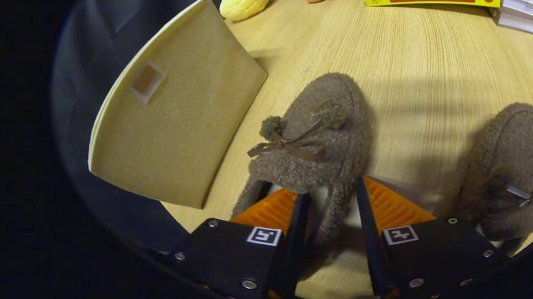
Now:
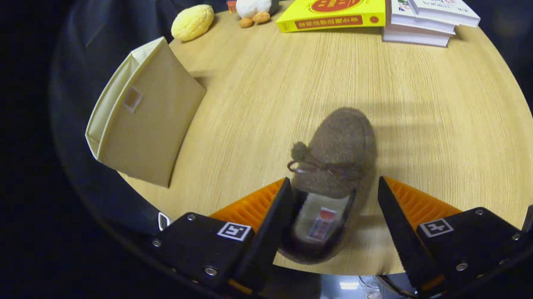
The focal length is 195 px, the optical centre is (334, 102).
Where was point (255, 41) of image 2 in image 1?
[332, 16]
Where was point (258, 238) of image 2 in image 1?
on the gripper
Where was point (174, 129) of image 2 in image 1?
[216, 127]
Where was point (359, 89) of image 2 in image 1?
[496, 81]
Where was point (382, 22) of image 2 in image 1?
[497, 3]
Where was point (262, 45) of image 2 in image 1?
[347, 20]
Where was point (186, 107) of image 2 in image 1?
[237, 95]
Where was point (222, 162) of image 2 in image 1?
hidden
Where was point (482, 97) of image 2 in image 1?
out of view
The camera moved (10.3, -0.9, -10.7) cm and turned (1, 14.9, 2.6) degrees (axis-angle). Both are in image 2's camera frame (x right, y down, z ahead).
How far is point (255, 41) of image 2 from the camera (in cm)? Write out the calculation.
Same point in image 1: (332, 16)
Lens distortion: too large to triangulate
Depth by eye ≈ 44.9 cm
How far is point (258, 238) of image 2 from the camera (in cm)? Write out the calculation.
Same point in image 1: it moves with the camera, so can't triangulate
Depth by eye ≈ 6.5 cm
